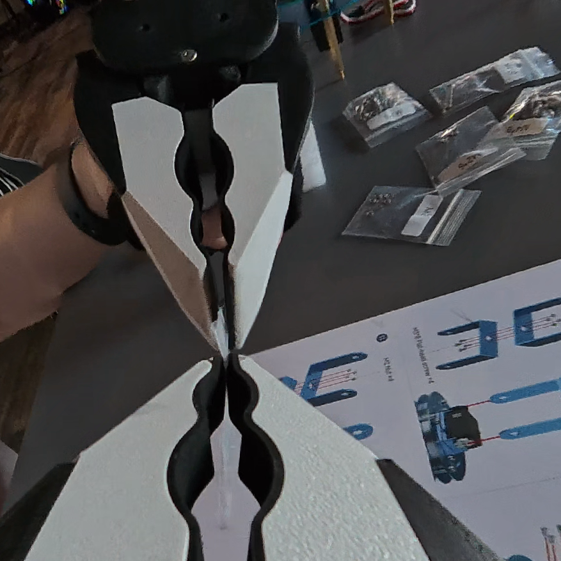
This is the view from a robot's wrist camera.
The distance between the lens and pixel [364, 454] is 3.7 in.
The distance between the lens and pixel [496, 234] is 10.8 in.
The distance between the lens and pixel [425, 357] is 9.0 in.
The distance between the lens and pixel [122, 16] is 9.0 in.
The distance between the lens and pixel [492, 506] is 6.5 in.
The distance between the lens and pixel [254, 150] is 7.9 in.
